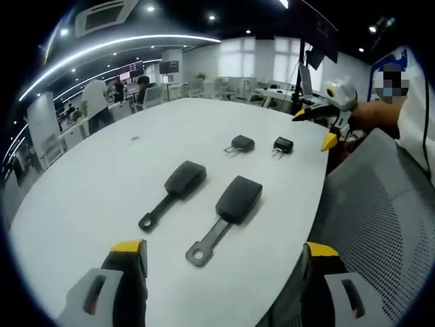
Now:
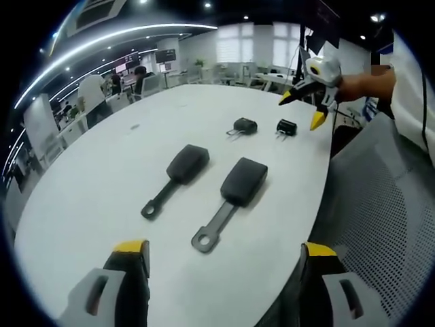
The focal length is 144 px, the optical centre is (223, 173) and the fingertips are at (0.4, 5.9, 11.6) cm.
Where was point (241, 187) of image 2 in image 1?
[236, 205]
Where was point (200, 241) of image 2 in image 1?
[194, 255]
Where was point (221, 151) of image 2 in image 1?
[218, 168]
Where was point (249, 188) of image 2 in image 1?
[243, 206]
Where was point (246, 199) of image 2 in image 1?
[240, 217]
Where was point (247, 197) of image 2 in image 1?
[241, 215]
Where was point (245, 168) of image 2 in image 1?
[240, 187]
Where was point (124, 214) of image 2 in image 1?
[121, 225]
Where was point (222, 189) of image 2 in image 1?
[217, 206]
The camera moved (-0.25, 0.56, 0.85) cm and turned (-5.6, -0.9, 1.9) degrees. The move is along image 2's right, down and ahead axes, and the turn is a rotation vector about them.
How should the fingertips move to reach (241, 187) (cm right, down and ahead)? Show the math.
In image 1: (236, 205)
Lens distortion: small
With the camera's turn undone = (236, 205) rotated by (5.6, 0.9, -1.9) degrees = (239, 190)
Disparity in y = 190 - 187 = 3 px, too small to triangulate
Depth ≈ 20.4 cm
Right of the camera ≈ 2.7 cm
Down from the camera ≈ 1.9 cm
Offset = (right, down, depth) - fingertips = (2.7, 1.9, 20.4) - (0.4, 5.9, 11.6) = (2.3, -4.0, 8.8) cm
Would the fingertips close on that exact spot? no
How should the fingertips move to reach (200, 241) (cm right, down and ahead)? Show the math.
In image 1: (194, 255)
Lens distortion: too large to triangulate
Depth ≈ 16.9 cm
Right of the camera ≈ -2.9 cm
Down from the camera ≈ 8.7 cm
Offset = (right, down, depth) - fingertips = (-2.9, 8.7, 16.9) - (0.4, 5.9, 11.6) = (-3.3, 2.8, 5.3) cm
Would the fingertips close on that exact spot? no
